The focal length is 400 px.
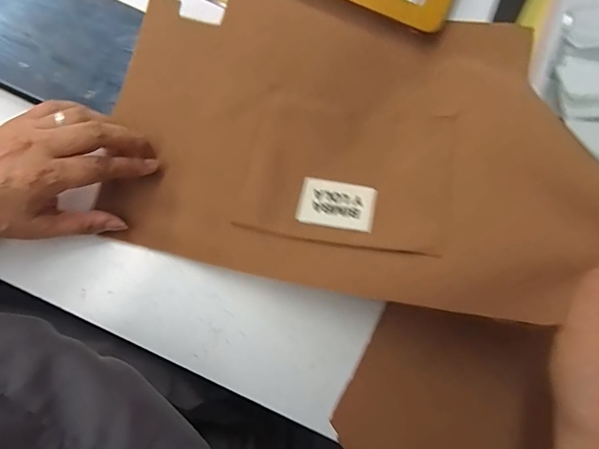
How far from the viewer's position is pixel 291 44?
1.250 ft

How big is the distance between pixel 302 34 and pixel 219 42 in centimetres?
7.9

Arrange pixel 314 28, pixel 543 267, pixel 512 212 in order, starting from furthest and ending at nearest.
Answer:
1. pixel 314 28
2. pixel 512 212
3. pixel 543 267

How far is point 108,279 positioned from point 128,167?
9.7 cm

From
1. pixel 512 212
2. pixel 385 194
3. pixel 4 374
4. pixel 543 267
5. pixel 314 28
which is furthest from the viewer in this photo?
pixel 314 28

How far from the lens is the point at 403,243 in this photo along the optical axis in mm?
311

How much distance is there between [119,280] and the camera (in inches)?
12.75

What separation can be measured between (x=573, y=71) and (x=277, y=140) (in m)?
0.29

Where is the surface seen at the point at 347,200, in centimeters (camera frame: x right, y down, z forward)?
(3.9, -2.0, 33.9)

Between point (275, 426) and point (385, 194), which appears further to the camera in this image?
point (275, 426)

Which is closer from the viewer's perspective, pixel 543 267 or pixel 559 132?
pixel 543 267

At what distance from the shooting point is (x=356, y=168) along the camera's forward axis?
351 millimetres

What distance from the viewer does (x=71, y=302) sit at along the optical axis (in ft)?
1.03

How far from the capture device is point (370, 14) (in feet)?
1.30

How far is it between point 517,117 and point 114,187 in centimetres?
34.4

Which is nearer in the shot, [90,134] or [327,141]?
[90,134]

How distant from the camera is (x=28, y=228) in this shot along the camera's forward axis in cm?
28.6

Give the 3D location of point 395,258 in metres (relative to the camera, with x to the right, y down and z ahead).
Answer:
(0.071, 0.026, 0.305)

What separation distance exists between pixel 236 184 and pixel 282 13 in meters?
0.18

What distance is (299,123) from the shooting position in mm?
363

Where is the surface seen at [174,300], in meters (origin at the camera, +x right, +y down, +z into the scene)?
(-0.106, 0.064, 0.326)

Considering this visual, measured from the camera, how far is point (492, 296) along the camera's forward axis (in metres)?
0.28

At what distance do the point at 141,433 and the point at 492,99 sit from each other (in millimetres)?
368
